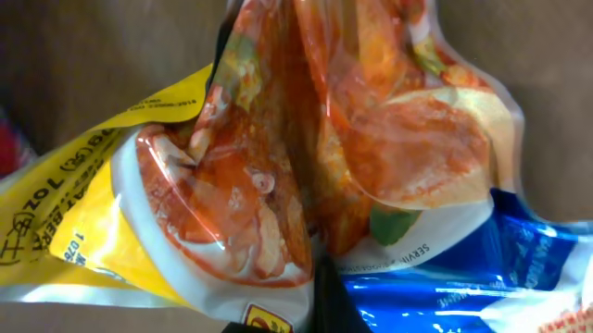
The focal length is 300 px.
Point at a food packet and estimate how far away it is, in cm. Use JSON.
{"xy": [343, 156], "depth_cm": 8.7}
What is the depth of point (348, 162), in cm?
8.7
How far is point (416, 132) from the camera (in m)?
0.088
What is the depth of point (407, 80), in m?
0.088
